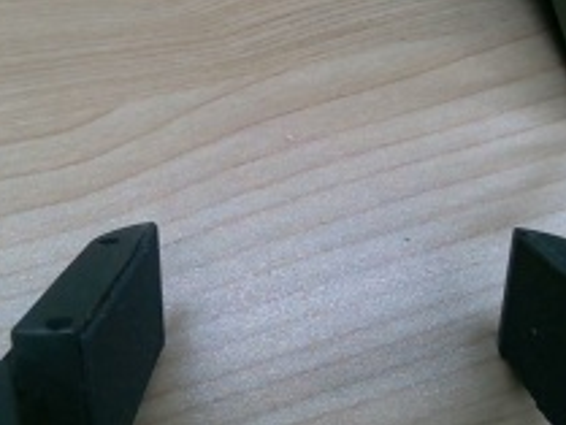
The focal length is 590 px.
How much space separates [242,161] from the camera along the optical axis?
13.1 cm

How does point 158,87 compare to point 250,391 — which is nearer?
point 250,391

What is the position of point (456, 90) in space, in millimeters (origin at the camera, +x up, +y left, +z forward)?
(29, -41, 142)

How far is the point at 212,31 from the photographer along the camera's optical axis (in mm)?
151

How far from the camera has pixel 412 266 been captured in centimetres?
11.8

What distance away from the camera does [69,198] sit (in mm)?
125

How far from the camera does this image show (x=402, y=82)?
0.469ft

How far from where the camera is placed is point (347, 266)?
118 mm

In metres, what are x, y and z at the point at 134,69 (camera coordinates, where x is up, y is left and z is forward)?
(0.035, 0.036, 0.144)

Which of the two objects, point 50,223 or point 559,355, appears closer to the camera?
point 559,355

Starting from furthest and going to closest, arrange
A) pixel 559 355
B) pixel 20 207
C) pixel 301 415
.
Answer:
pixel 20 207, pixel 301 415, pixel 559 355

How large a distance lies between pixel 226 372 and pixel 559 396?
56 mm

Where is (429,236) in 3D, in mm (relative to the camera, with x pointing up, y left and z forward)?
(-5, -30, 122)

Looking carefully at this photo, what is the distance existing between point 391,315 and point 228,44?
0.079 meters

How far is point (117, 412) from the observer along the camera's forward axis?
2.93 inches

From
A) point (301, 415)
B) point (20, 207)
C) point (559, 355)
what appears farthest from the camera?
point (20, 207)

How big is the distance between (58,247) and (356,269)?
0.061 metres

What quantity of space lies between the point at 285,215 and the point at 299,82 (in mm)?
37

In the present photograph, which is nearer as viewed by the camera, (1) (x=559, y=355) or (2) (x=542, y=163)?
(1) (x=559, y=355)

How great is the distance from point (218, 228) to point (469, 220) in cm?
5.3

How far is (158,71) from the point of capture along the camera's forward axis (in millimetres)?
143

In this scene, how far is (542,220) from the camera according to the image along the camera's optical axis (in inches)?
4.89
